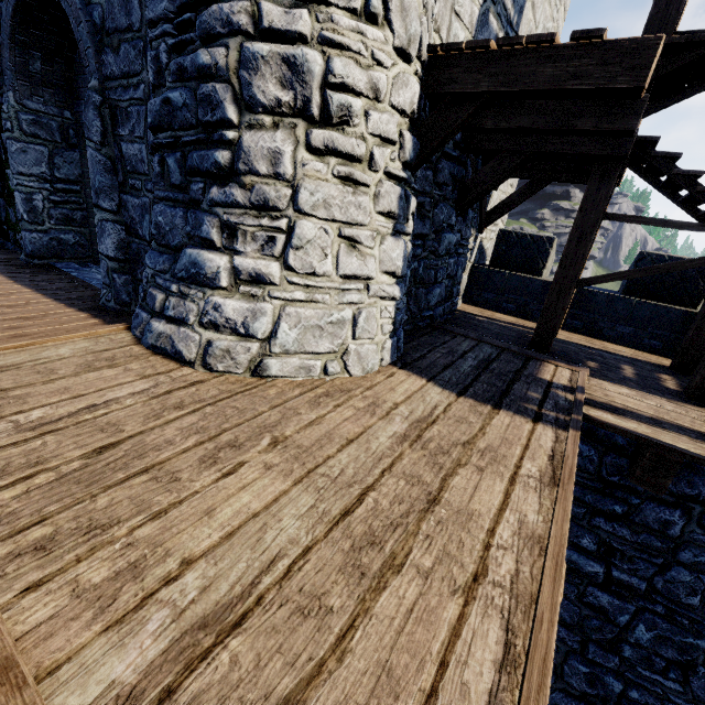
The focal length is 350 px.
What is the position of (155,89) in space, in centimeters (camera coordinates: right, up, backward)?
(-217, 289, -388)

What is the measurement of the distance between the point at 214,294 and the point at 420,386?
254 centimetres

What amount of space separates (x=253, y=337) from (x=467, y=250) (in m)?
6.04

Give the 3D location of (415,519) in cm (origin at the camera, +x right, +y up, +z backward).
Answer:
(42, -111, -235)

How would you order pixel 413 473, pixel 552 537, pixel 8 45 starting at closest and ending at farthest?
pixel 552 537 < pixel 413 473 < pixel 8 45

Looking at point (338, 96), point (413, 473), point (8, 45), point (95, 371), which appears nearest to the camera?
point (413, 473)

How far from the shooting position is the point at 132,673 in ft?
4.62

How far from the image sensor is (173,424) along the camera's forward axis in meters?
2.87

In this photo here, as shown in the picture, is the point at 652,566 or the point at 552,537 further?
the point at 652,566

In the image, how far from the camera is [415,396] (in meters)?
3.97

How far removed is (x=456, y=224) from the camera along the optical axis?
694cm

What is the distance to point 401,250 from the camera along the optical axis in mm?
4277

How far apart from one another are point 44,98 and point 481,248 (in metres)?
9.83

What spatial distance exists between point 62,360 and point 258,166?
2736 mm

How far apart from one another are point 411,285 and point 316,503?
434cm

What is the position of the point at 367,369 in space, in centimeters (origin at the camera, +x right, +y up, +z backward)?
(18, -21, -427)

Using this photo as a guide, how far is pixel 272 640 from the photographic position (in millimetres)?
1582

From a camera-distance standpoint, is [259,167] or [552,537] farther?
[259,167]

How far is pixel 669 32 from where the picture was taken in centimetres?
467

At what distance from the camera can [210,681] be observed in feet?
4.66

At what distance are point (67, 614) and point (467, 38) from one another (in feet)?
24.9

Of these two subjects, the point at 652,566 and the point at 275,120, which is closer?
the point at 275,120

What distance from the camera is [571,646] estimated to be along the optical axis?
4.85 meters
